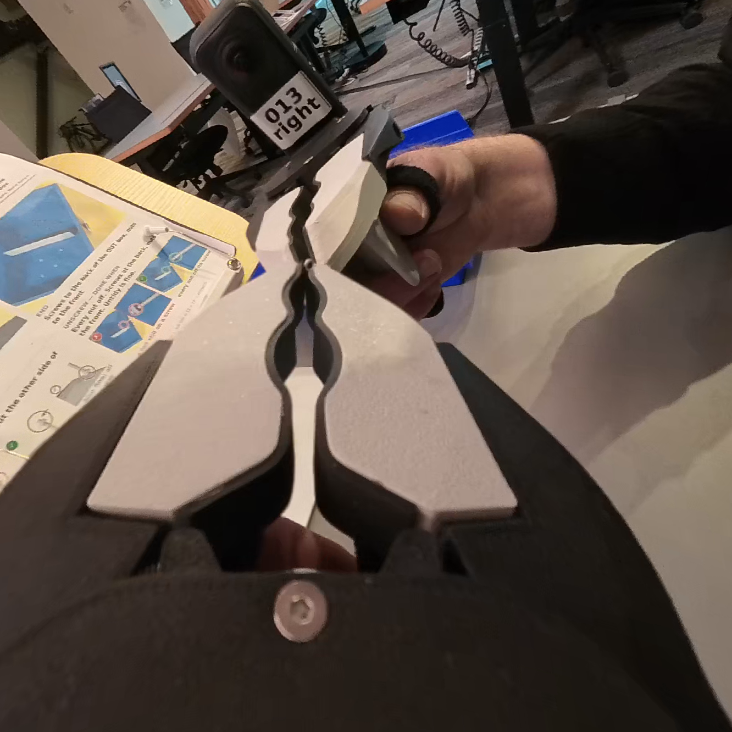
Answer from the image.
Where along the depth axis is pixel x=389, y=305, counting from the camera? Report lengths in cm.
10.7 cm
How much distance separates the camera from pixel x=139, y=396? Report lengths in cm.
7.7 cm
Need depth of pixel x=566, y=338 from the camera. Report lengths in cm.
40.0 cm
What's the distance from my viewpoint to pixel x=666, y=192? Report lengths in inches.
12.1 in
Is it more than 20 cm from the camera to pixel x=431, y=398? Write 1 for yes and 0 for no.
0
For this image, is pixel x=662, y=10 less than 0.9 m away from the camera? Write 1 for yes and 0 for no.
0
